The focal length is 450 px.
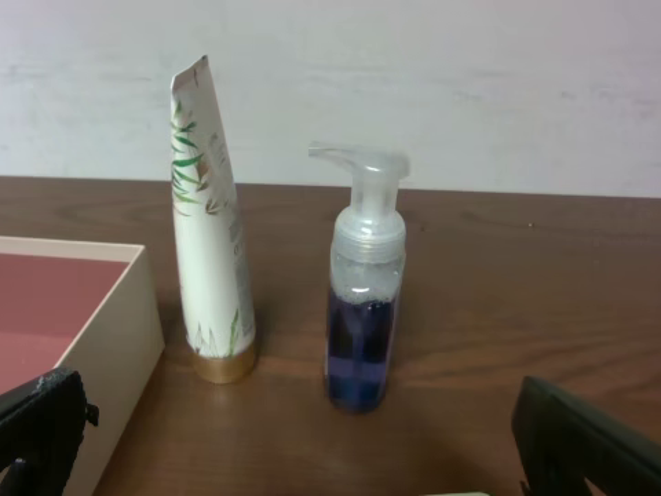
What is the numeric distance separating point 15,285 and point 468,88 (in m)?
0.509

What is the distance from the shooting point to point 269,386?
31.2cm

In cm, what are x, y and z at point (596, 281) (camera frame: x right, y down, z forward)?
(25.4, 3.2, 44.9)

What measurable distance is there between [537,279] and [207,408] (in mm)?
331

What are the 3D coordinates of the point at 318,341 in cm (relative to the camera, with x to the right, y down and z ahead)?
(-1.0, 7.3, 35.5)

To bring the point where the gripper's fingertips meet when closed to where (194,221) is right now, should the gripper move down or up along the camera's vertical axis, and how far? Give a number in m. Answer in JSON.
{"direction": "up", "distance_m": 0.049}

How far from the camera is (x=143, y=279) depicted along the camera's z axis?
0.293 metres

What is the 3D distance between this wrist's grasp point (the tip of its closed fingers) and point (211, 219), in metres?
0.167

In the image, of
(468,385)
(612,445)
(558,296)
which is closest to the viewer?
(612,445)

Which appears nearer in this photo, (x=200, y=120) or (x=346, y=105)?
(x=200, y=120)

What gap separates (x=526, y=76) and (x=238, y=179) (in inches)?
14.86

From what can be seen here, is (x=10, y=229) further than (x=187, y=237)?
Yes

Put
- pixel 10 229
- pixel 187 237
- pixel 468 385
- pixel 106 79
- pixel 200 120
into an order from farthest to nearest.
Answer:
pixel 106 79 → pixel 10 229 → pixel 468 385 → pixel 187 237 → pixel 200 120

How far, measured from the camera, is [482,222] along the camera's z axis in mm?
544

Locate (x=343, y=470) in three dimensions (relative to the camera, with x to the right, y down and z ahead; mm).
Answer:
(7, 130, 263)

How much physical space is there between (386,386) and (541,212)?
365 mm

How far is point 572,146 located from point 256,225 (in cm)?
40.6

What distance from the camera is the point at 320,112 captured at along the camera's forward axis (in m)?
0.561

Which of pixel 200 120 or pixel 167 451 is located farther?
pixel 167 451

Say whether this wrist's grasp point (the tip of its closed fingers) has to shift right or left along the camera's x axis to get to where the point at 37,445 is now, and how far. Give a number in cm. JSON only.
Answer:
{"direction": "left", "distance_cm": 4.4}

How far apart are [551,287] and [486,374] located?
0.489 feet

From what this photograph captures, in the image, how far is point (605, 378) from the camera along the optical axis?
1.114ft

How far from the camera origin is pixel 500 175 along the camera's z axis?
60.3 cm

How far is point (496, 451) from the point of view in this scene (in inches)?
11.05

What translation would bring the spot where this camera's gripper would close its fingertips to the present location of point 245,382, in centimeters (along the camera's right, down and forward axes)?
(-5.2, 6.1, 21.9)

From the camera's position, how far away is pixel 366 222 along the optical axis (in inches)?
9.90

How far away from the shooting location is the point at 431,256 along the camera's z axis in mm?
474
